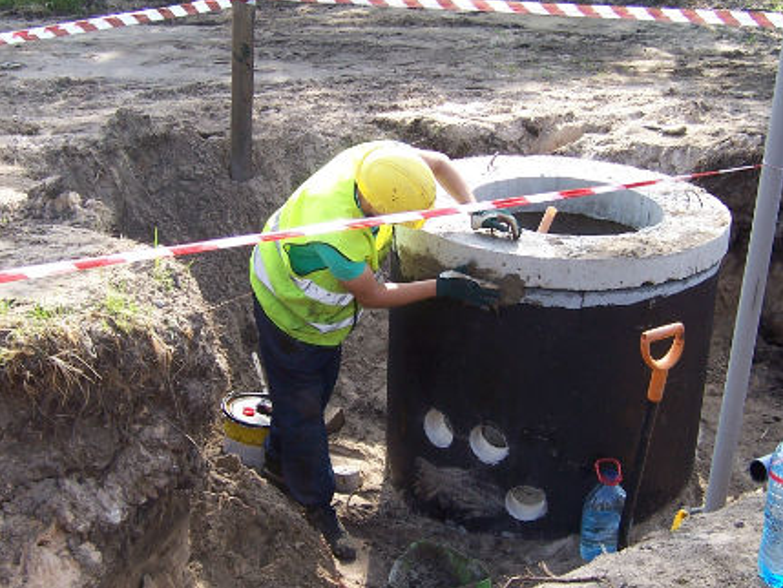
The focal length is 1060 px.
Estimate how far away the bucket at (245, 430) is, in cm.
496.9
